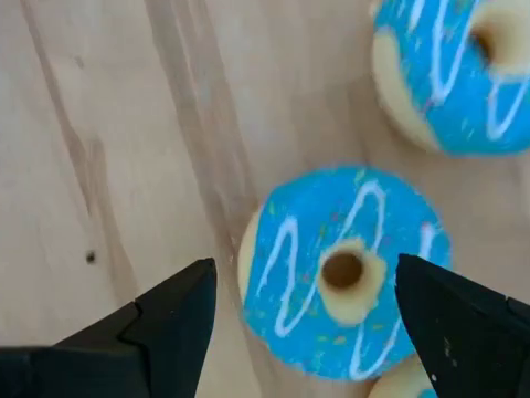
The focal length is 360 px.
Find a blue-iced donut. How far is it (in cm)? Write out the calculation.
Position in the image: (341, 278)
Opposite edges: (297, 367), (380, 172)
Size in pixels = sqrt((380 - 297)^2 + (367 - 172)^2) = 212 px
Real size: about 7.9 cm
Depth = focal length * real size / size in pixels = 360 * 7.9 / 212 = 13.4 cm
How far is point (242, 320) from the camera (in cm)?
15.7
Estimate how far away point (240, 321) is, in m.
0.157
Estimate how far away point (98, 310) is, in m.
0.152
